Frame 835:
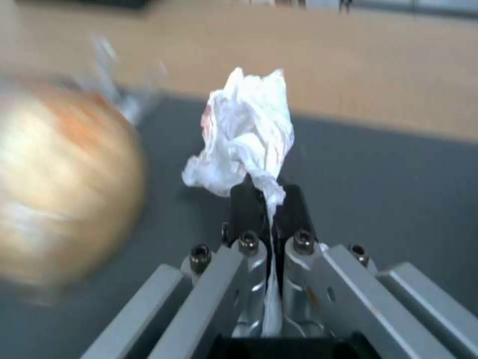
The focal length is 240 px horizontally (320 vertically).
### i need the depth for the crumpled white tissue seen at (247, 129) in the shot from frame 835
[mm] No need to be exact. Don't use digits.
one hundred thirty-seven millimetres

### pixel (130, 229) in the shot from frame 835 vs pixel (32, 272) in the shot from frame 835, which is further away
pixel (130, 229) in the shot from frame 835

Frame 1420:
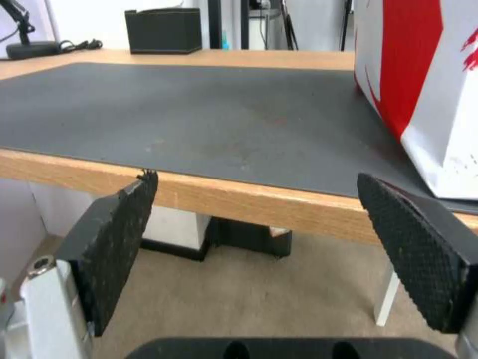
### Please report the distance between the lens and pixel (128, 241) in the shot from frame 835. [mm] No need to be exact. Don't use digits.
one hundred twenty-four millimetres

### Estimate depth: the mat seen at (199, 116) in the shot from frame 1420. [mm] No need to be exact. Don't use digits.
three hundred fifty-four millimetres

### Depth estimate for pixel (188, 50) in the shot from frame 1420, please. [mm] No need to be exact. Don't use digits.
seven hundred thirty-nine millimetres

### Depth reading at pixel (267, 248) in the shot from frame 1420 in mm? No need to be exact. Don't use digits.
one thousand two hundred thirty-eight millimetres

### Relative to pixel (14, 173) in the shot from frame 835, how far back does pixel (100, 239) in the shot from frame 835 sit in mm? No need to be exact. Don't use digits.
twenty-two millimetres

